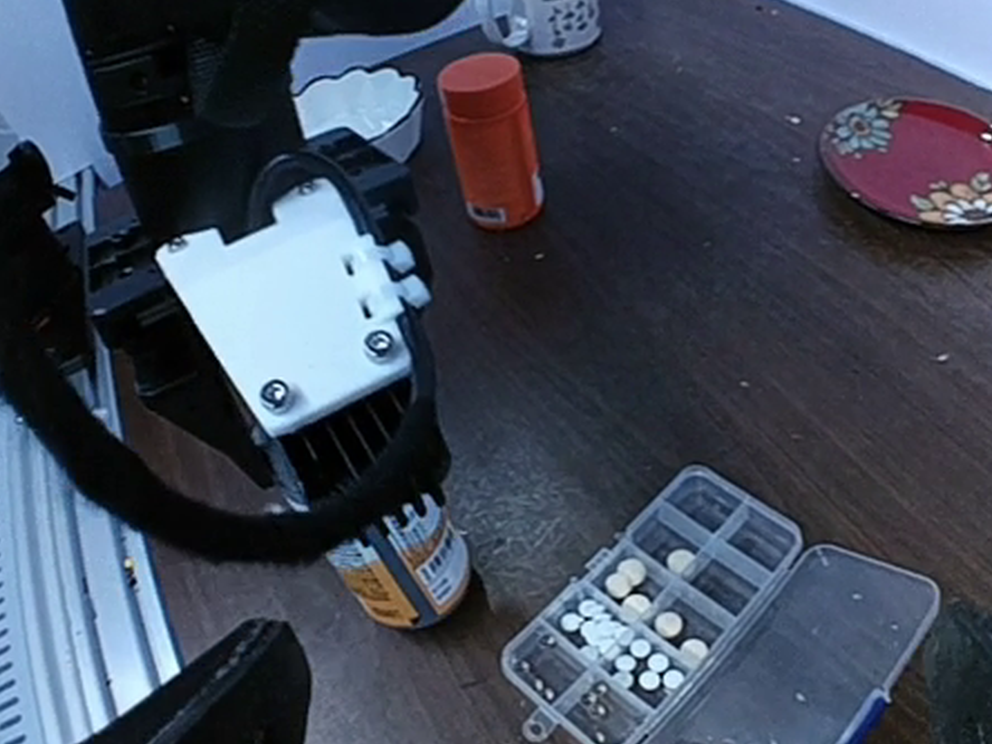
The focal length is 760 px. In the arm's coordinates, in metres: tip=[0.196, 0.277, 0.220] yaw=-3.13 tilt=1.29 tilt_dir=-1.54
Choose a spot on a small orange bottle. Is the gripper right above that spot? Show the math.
Small orange bottle: pixel (483, 86)
Where the gripper would land: below the image
Error right in the image ≈ -0.081 m
Error up in the image ≈ 0.366 m
Image right, in the arm's axes = (cos(yaw), sin(yaw)) = (cos(-3.13), sin(-3.13)) = (-1.000, -0.012)
Image up, in the arm's axes = (-sin(yaw), cos(yaw)) = (0.012, -1.000)
Move = error right × image right + error up × image up = -0.081 × (-1.000, -0.012) + 0.366 × (0.012, -1.000) = (0.085, -0.365) m
New position = tip + move = (0.196, 0.277) + (0.085, -0.365) = (0.281, -0.088) m
Length of the move = √(0.085² + (-0.365)²) = 0.375 m
Lined up (within 0.02 m)? 0.375 ≥ 0.02, so no
